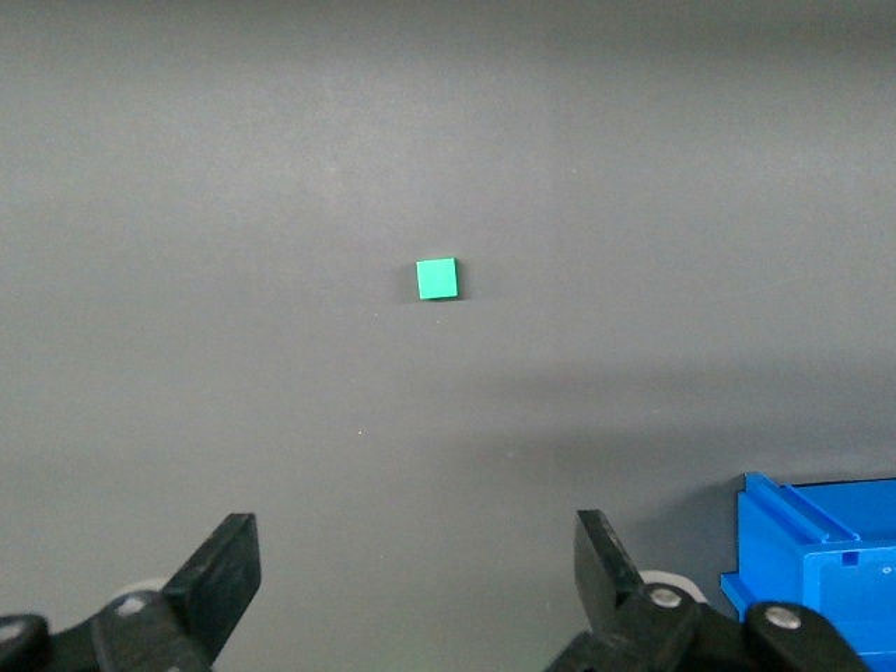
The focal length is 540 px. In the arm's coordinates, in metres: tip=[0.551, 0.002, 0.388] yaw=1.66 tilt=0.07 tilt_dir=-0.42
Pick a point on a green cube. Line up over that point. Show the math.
Green cube: pixel (436, 279)
Where the gripper would land: (456, 345)
Error right in the image ≈ -0.017 m
Error up in the image ≈ 0.068 m
Image right, in the arm's axes = (cos(yaw), sin(yaw)) = (cos(1.66), sin(1.66)) = (-0.089, 0.996)
Image up, in the arm's axes = (-sin(yaw), cos(yaw)) = (-0.996, -0.089)
Move = error right × image right + error up × image up = -0.017 × (-0.089, 0.996) + 0.068 × (-0.996, -0.089) = (-0.066, -0.023) m
New position = tip + move = (0.551, 0.002) + (-0.066, -0.023) = (0.485, -0.021) m
Length of the move = √((-0.066)² + (-0.023)²) = 0.070 m
Lined up before moving (within 0.02 m)? 0.070 ≥ 0.02, so no
